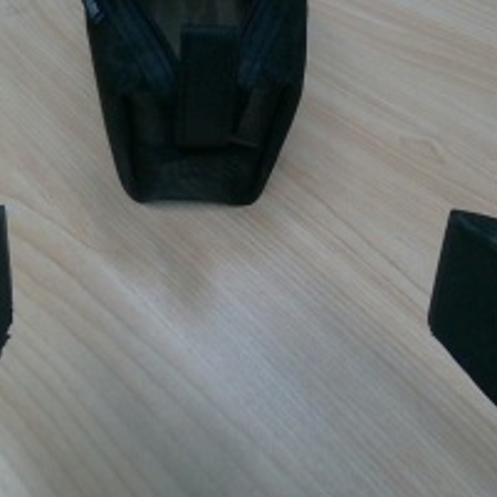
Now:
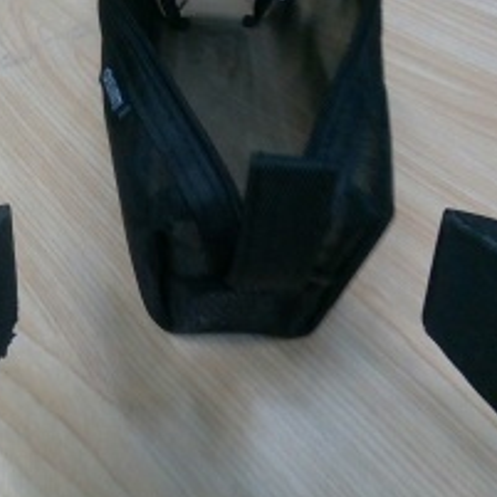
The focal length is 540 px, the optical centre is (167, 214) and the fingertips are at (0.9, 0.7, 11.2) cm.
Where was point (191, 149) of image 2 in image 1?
[148, 40]
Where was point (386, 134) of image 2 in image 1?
[300, 30]
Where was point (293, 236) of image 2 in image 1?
[217, 90]
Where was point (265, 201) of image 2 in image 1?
[192, 58]
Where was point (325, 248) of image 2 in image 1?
[250, 112]
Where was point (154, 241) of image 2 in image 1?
[121, 104]
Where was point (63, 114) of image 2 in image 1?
[57, 51]
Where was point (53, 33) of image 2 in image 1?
out of view
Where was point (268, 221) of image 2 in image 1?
[195, 75]
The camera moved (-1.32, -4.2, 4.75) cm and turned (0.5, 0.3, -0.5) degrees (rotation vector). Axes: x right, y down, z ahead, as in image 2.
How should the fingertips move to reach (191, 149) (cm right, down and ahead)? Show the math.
Match in image 1: (148, 40)
Lens distortion: small
Without the rotation = (148, 40) rotated by (-0.5, -0.3, 0.5) degrees = (147, 45)
Parallax in y = 45 - 149 = -104 px
Pixels from centre = 45 - 214 = -169 px
Depth = (focal length × move down - pixels from centre × move ahead) / parallax = (540 × (-4.2) - (-169) × 4.75) / (-104) = (-2268 - (-802.75)) / (-104) = -1465.25 / (-104) = 14.1 cm
Right of the camera = (x - centre x) × depth / focal length = (191 - 167) × 14.1 / 540 = 0.6 cm
Down from the camera = (y - centre y) × depth / focal length = (149 - 214) × 14.1 / 540 = -1.7 cm
From the fingertips = (right, down, depth) - fingertips = (0.6, -1.7, 14.1) - (0.9, 0.7, 11.2) = (-0.3, -2.4, 2.9) cm
Is that point where the fingertips would close? no
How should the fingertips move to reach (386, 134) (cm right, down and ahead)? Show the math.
Match in image 1: (300, 30)
Lens distortion: small
Without the rotation = (300, 30) rotated by (-0.5, -0.3, 0.5) degrees = (298, 37)
Parallax in y = 37 - 134 = -97 px
Pixels from centre = 37 - 214 = -177 px
Depth = (focal length × move down - pixels from centre × move ahead) / parallax = (540 × (-4.2) - (-177) × 4.75) / (-97) = (-2268 - (-840.75)) / (-97) = -1427.25 / (-97) = 14.7 cm
Right of the camera = (x - centre x) × depth / focal length = (386 - 167) × 14.7 / 540 = 6.0 cm
Down from the camera = (y - centre y) × depth / focal length = (134 - 214) × 14.7 / 540 = -2.2 cm
From the fingertips = (right, down, depth) - fingertips = (6.0, -2.2, 14.7) - (0.9, 0.7, 11.2) = (5.1, -2.9, 3.5) cm
Is that point where the fingertips would close? no
